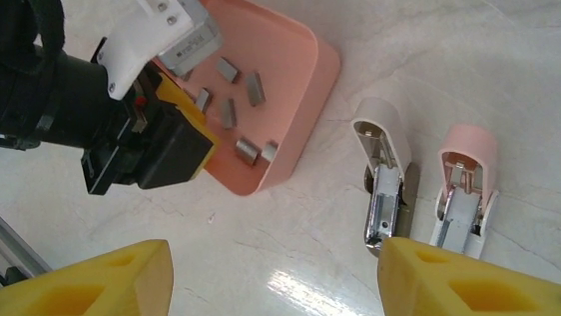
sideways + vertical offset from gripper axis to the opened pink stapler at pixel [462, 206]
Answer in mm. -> right: 107 mm; down: 71 mm
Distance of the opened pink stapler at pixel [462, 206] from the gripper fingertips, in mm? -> 166 mm
